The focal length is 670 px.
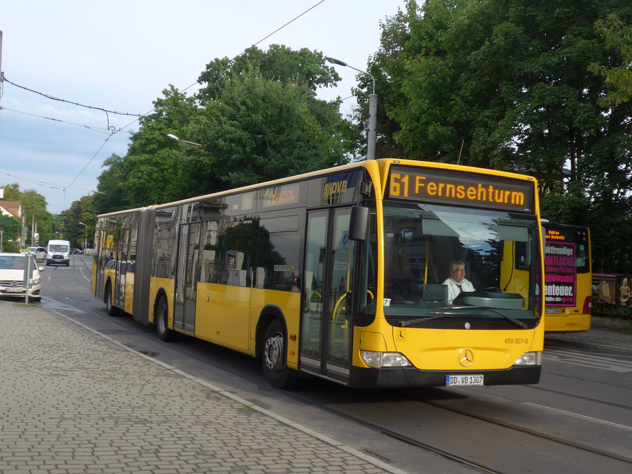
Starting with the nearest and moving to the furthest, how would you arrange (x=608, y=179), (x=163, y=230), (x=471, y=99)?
(x=163, y=230), (x=608, y=179), (x=471, y=99)

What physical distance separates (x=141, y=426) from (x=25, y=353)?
16.9 ft

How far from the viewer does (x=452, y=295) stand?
23.7ft

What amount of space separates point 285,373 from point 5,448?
409 cm

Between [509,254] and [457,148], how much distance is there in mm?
17559

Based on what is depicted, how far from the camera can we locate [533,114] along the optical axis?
20375 mm

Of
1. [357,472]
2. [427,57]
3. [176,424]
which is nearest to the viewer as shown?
[357,472]

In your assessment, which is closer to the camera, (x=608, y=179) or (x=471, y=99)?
(x=608, y=179)

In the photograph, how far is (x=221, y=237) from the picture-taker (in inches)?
447

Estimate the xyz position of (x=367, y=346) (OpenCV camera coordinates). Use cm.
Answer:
(53, 113, 694)

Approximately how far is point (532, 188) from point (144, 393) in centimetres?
518

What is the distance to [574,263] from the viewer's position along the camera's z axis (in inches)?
669

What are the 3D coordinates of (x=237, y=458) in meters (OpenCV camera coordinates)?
(-0.62, 1.75, 5.29)

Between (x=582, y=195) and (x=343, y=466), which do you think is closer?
(x=343, y=466)

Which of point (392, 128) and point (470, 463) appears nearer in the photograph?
point (470, 463)

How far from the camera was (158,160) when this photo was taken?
5238 centimetres

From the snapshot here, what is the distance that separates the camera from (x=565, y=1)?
20.9m

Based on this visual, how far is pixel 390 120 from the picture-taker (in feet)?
99.9

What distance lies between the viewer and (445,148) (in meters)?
23.9

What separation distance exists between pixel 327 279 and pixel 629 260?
677 inches

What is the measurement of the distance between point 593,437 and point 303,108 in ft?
94.0

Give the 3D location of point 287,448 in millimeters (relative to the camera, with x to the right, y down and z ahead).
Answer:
(-241, 1776, 5617)

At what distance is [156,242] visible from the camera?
1504cm
